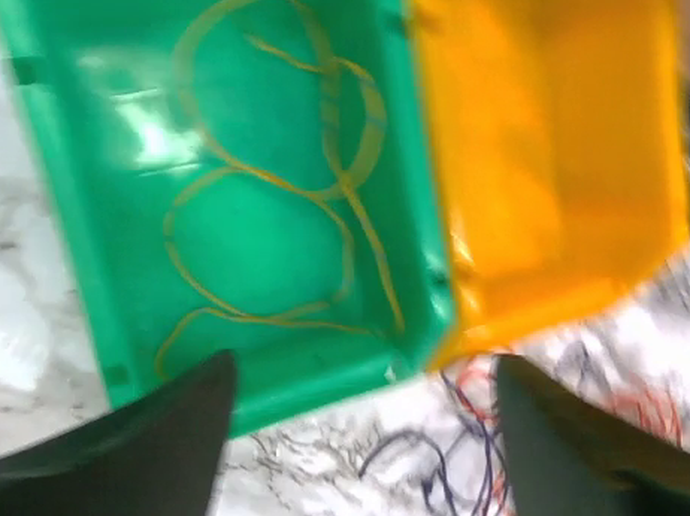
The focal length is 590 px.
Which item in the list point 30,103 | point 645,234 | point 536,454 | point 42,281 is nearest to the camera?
point 536,454

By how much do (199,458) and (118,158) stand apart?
0.17 metres

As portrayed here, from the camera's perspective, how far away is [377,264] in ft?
0.83

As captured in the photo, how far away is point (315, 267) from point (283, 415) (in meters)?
0.07

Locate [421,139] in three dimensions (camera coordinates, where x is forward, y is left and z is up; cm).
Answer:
(20.5, -2.7, 4.1)

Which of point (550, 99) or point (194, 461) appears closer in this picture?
point (194, 461)

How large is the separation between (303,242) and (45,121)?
12.6 cm

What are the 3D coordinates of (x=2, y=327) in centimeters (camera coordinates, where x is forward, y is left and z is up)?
(24.4, 13.7, -2.8)

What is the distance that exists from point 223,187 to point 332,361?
8.9 centimetres

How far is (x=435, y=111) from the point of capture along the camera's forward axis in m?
0.20

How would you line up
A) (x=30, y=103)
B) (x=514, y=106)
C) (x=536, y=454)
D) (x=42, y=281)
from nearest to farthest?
1. (x=536, y=454)
2. (x=30, y=103)
3. (x=42, y=281)
4. (x=514, y=106)

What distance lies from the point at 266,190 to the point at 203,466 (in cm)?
16.5

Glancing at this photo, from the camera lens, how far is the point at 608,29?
260mm

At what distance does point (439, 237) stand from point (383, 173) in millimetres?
34

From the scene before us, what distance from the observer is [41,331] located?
0.25m

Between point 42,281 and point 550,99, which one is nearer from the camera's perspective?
point 42,281

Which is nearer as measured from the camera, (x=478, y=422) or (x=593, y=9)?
(x=593, y=9)

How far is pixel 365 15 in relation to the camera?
0.21 meters

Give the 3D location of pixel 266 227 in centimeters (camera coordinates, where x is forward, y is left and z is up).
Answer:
(26.8, 3.5, 1.3)

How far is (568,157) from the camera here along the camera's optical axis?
0.993 feet

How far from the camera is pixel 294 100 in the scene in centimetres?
26.5

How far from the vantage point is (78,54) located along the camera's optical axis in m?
0.24

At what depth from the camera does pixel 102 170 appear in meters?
0.24
